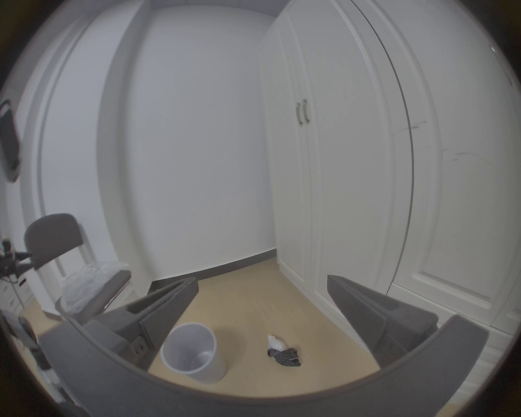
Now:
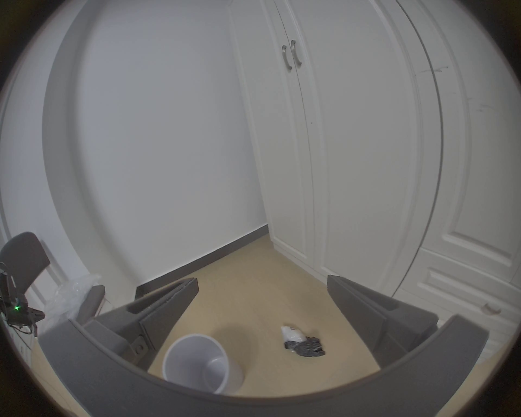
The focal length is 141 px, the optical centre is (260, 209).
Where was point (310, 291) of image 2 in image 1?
[302, 312]
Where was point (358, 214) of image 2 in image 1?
[342, 248]
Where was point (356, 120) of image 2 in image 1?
[344, 173]
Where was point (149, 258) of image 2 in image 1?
[169, 259]
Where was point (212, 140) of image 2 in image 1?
[237, 170]
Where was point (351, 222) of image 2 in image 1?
[338, 254]
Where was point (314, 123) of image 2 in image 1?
[314, 171]
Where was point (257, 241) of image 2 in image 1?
[266, 262]
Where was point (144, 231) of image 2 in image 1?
[170, 236]
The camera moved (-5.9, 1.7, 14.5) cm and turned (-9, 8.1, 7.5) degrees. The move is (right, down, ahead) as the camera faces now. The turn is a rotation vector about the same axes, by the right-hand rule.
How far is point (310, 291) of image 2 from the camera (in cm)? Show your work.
Match in image 1: (302, 312)
Lens distortion: too large to triangulate
Estimated depth ≈ 67.7 cm
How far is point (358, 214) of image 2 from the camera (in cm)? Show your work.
Match in image 1: (342, 248)
Lens distortion: too large to triangulate
Estimated depth ≈ 40.6 cm
